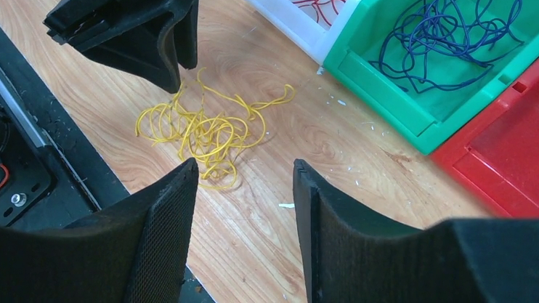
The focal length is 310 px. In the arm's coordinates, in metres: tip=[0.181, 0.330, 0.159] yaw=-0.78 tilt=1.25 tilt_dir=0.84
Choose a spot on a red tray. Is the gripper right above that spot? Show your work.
Red tray: at (504, 155)
Where the gripper would land: (277, 208)
Offset right in the picture ≈ 0.197 m
Offset up in the picture ≈ 0.039 m
Picture right, in the arm's axes = (cos(yaw), sin(yaw)) = (cos(-0.78), sin(-0.78)) = (0.711, -0.703)
Picture up, in the arm's axes = (-sin(yaw), cos(yaw)) = (0.703, 0.711)
Move = offset right · picture right + offset up · picture up = 0.197 · (0.711, -0.703) + 0.039 · (0.703, 0.711) = (0.167, -0.111) m
Goal = tip + move = (0.181, 0.330) + (0.167, -0.111) = (0.348, 0.219) m
Length of the move = √(0.167² + (-0.111)²) = 0.201 m
Lined up (within 0.02 m)? 0.201 ≥ 0.02, so no
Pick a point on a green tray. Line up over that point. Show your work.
Green tray: at (423, 114)
Where the gripper would land: (277, 208)
Offset right in the picture ≈ 0.121 m
Offset up in the picture ≈ 0.064 m
Picture right, in the arm's axes = (cos(yaw), sin(yaw)) = (cos(-0.78), sin(-0.78)) = (0.711, -0.703)
Picture up, in the arm's axes = (-sin(yaw), cos(yaw)) = (0.703, 0.711)
Move = offset right · picture right + offset up · picture up = 0.121 · (0.711, -0.703) + 0.064 · (0.703, 0.711) = (0.131, -0.040) m
Goal = tip + move = (0.181, 0.330) + (0.131, -0.040) = (0.312, 0.290) m
Length of the move = √(0.131² + (-0.040)²) = 0.137 m
Lined up before the move (within 0.02 m)? 0.137 ≥ 0.02, so no
